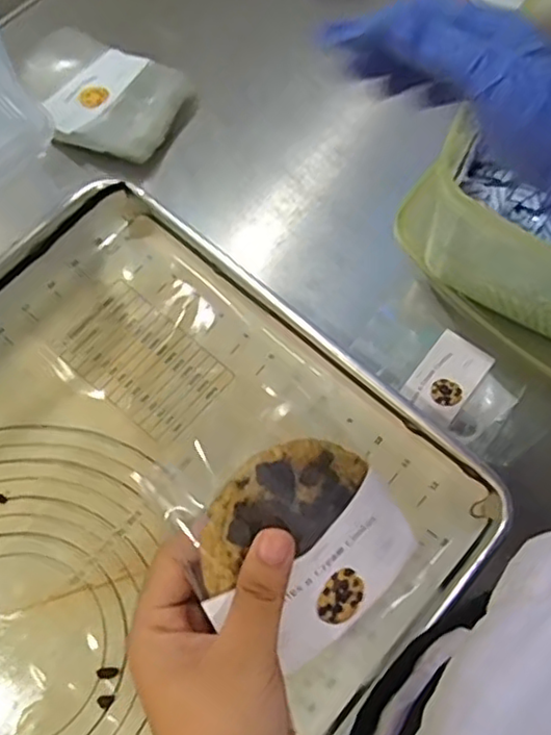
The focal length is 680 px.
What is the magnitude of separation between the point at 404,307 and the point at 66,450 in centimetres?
29.3

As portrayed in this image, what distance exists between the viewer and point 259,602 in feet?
0.78

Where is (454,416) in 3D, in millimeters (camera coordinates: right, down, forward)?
(142, 39, 529)

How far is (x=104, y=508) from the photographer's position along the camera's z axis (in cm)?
47.1

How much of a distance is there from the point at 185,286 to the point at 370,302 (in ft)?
0.51

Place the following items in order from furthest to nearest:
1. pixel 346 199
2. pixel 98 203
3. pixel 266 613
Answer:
pixel 346 199 → pixel 98 203 → pixel 266 613

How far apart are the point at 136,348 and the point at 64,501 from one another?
0.12 metres

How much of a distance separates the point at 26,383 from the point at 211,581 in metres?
0.30

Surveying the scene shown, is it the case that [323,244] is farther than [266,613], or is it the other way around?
[323,244]

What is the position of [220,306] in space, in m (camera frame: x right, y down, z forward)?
(-0.041, -0.044, 0.521)

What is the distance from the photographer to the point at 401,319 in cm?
56.9

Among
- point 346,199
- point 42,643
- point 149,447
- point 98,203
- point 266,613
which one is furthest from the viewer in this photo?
point 346,199

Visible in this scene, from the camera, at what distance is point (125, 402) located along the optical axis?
498 mm

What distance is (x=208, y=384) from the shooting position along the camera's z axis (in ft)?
1.66

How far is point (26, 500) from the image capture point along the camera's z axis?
475 mm

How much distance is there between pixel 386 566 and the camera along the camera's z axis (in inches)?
11.23

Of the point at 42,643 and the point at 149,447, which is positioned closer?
the point at 42,643

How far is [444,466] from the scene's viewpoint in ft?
1.53

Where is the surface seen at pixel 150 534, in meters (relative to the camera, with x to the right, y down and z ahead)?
(-0.087, 0.116, 0.464)

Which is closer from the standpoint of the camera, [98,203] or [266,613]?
[266,613]

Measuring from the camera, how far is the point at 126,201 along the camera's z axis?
0.55 meters

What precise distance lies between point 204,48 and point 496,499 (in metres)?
0.48

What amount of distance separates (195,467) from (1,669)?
18.0 cm
